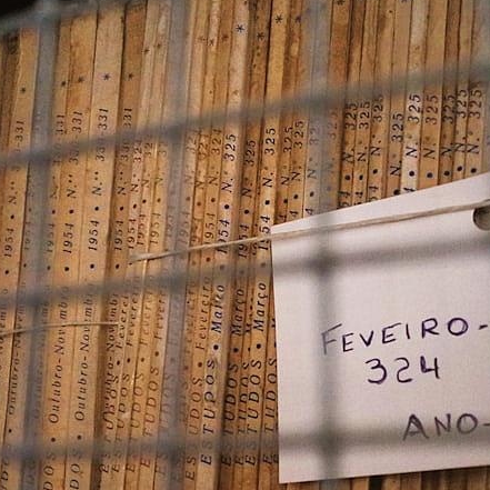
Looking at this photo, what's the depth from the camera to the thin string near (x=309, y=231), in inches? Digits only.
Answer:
10
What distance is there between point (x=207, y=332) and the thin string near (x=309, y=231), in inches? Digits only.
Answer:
7
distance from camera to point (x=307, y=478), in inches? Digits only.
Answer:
16
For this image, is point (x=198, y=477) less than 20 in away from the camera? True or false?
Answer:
True.
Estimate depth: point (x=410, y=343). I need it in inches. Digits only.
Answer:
15
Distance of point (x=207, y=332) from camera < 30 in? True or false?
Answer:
True.
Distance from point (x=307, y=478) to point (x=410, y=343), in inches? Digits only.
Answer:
3
